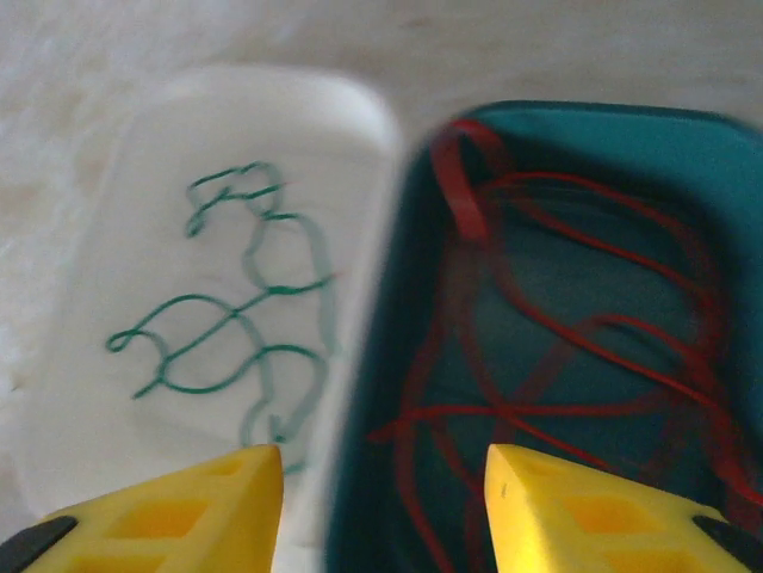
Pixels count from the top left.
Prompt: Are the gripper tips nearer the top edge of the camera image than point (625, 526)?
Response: Yes.

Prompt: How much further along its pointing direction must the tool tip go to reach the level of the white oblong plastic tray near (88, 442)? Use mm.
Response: 154 millimetres.

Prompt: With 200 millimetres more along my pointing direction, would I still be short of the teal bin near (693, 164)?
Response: No.

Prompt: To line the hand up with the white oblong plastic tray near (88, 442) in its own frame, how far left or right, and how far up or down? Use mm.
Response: Left by 184 millimetres / down by 140 millimetres.

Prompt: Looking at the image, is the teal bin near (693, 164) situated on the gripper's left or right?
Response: Right.

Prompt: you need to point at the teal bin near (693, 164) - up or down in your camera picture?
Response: Up.

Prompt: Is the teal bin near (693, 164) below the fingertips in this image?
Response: No.

